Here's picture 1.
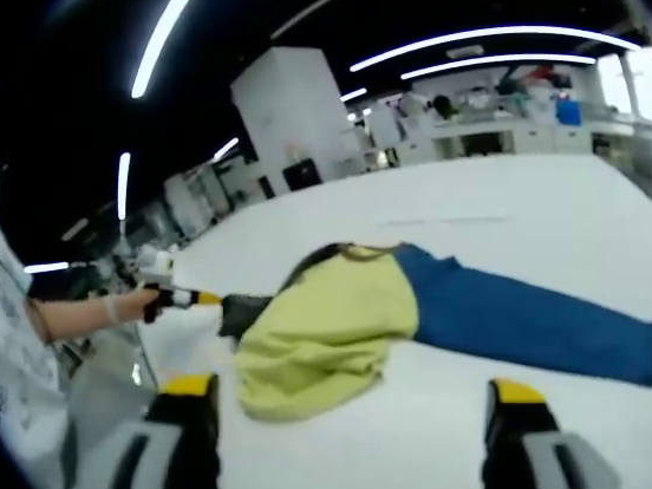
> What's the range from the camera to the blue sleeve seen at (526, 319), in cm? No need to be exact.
19 cm
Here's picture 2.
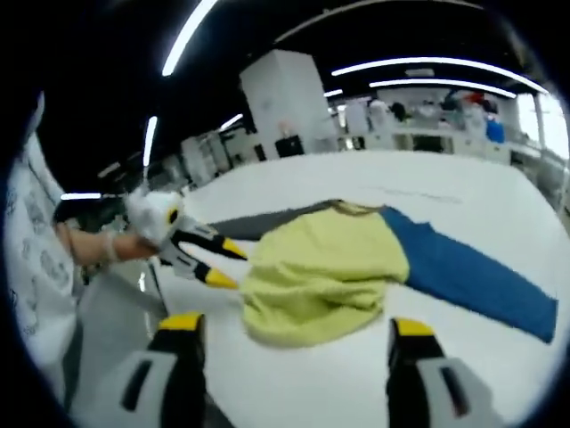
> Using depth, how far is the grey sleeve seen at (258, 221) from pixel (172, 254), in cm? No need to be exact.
30 cm
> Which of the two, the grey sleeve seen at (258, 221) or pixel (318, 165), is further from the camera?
Pixel (318, 165)
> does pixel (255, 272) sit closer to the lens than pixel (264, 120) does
Yes
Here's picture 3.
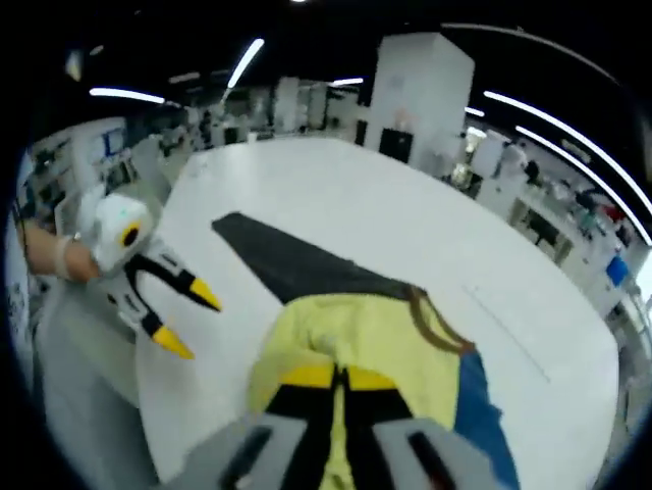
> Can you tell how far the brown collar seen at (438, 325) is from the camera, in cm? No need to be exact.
29 cm
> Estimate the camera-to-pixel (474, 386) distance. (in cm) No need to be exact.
21 cm
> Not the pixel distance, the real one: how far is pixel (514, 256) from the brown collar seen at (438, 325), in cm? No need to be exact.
48 cm
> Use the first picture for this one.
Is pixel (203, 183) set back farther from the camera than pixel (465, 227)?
Yes
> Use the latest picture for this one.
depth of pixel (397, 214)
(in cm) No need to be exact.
57 cm
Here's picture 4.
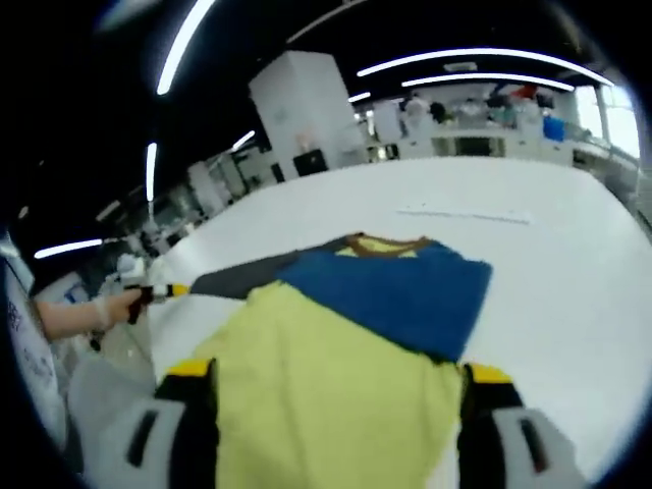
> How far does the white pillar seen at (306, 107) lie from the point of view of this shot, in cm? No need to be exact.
227 cm
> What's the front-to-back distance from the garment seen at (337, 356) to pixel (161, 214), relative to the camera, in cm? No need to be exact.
381 cm
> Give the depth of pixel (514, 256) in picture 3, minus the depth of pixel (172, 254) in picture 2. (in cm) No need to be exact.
27 cm
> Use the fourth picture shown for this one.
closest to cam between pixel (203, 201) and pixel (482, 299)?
Pixel (482, 299)
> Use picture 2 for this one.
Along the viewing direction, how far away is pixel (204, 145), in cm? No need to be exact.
486 cm
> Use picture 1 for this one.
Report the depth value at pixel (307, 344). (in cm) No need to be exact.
26 cm
